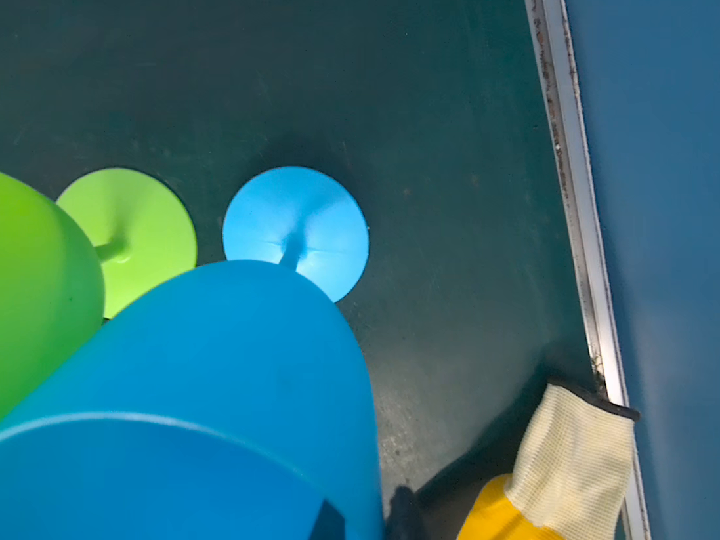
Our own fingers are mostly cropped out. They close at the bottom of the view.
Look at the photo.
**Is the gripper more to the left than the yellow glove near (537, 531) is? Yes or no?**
yes

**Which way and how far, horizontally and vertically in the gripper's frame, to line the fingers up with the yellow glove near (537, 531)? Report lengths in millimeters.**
100 millimeters to the right, 146 millimeters down

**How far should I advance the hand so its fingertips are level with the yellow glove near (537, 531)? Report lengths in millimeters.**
100 millimeters

